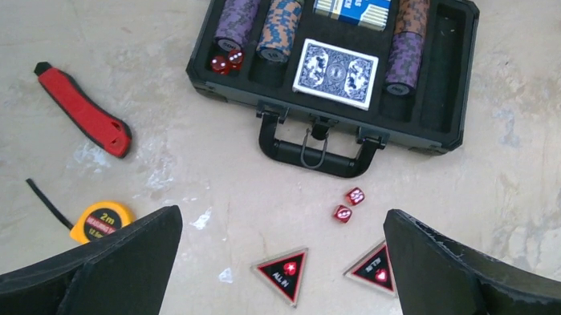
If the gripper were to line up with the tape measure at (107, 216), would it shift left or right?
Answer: Left.
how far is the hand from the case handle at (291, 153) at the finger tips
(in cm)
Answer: Roughly 27.3 cm.
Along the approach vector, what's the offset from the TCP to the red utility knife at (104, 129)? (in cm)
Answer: Roughly 21.0 cm.
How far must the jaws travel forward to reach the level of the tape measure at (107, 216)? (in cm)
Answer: Roughly 12.6 cm.
